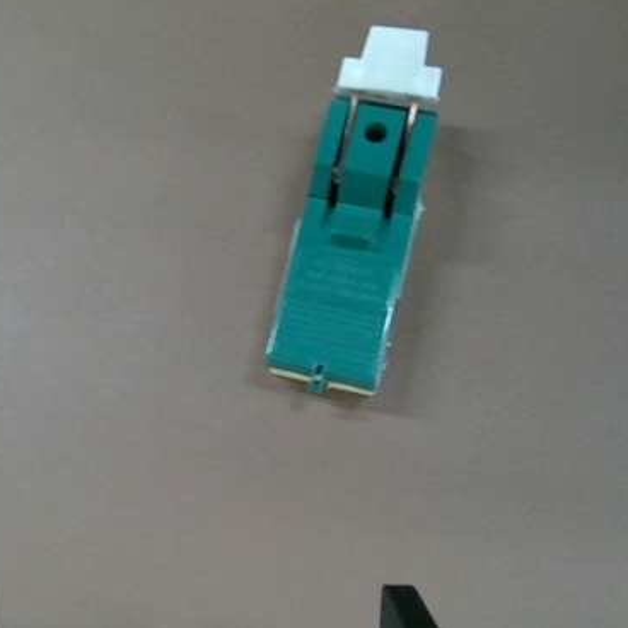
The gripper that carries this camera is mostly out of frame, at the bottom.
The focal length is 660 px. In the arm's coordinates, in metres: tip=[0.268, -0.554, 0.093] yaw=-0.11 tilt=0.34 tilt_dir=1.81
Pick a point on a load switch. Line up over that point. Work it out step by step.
Load switch: at (350, 246)
Where the gripper would land: (234, 587)
Gap right in the picture ≈ 0.052 m
Gap up in the picture ≈ 0.129 m
Picture right, in the arm's axes = (cos(yaw), sin(yaw)) = (cos(-0.11), sin(-0.11)) = (0.994, -0.110)
Picture up, in the arm's axes = (-sin(yaw), cos(yaw)) = (0.110, 0.994)
Move = gap right * picture right + gap up * picture up = 0.052 * (0.994, -0.110) + 0.129 * (0.110, 0.994) = (0.066, 0.123) m
Target = tip + move = (0.268, -0.554) + (0.066, 0.123) = (0.334, -0.431) m
Distance to move = sqrt(0.066^2 + 0.123^2) = 0.140 m
Lined up already (within 0.02 m)? 0.140 >= 0.02, so no
